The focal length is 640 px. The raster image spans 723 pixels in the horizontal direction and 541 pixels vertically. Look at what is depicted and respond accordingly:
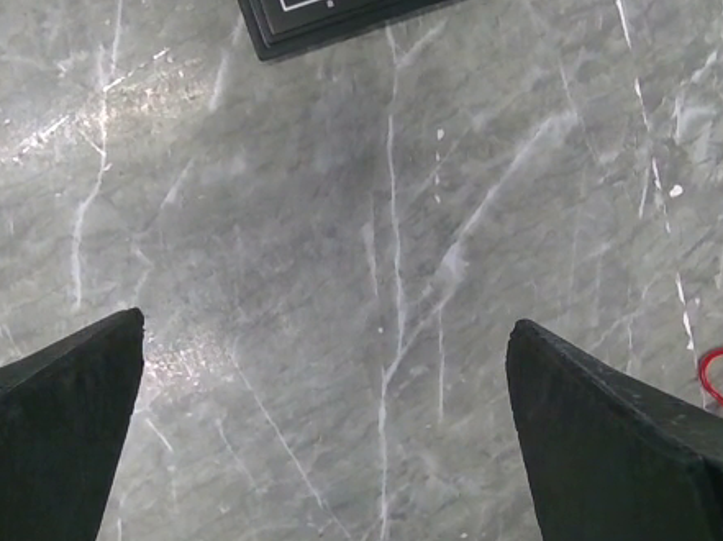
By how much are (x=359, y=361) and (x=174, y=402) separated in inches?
3.46

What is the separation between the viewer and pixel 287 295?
0.29 m

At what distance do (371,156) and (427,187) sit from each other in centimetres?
3.0

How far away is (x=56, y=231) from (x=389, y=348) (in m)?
0.16

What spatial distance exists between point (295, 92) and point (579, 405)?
0.21 m

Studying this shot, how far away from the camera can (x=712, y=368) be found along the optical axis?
35.1cm

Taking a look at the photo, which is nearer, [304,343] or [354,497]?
[304,343]

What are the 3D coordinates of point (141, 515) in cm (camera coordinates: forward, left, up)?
(30.4, 10.4, -11.6)

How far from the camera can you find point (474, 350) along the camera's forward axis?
32.0cm

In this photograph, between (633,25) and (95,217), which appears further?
(633,25)

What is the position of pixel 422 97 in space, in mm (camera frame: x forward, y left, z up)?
(287, -27, 78)

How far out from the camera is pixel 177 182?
10.77 inches

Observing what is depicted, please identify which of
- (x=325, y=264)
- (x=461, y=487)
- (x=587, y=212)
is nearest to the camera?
(x=325, y=264)

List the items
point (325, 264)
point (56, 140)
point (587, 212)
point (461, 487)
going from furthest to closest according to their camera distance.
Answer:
point (461, 487), point (587, 212), point (325, 264), point (56, 140)

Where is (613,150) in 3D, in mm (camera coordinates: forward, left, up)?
(311, -122, 58)

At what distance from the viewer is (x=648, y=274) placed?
0.33 m

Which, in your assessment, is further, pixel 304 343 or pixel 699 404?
pixel 699 404

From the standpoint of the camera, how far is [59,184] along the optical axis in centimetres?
26.4

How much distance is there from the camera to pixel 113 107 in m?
0.26

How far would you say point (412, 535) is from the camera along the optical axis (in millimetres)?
336

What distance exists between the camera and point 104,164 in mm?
266

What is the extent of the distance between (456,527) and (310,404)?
10.8cm
